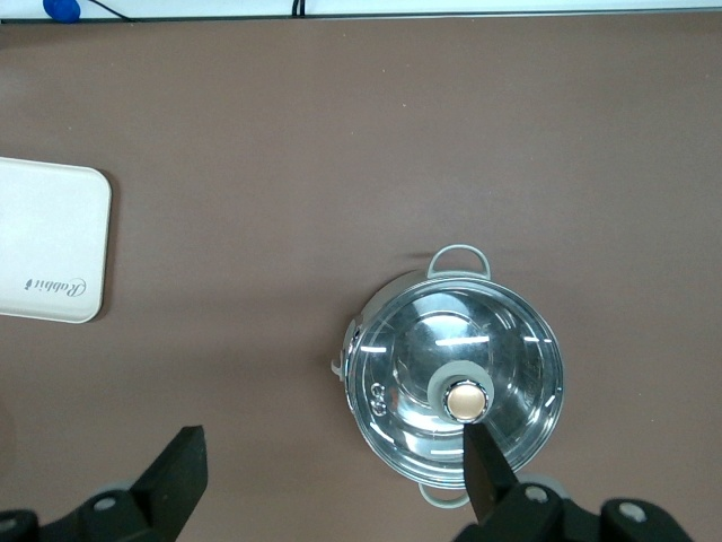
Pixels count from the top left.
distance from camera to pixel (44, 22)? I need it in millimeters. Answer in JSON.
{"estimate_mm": 599}
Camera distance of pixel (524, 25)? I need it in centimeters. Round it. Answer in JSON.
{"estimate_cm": 59}
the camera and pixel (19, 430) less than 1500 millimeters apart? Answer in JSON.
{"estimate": true}
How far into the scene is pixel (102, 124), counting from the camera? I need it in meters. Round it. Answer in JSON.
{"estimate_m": 0.60}
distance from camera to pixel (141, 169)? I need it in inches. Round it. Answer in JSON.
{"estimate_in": 24}
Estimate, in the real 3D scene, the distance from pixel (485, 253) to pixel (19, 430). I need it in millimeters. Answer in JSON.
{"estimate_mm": 718}
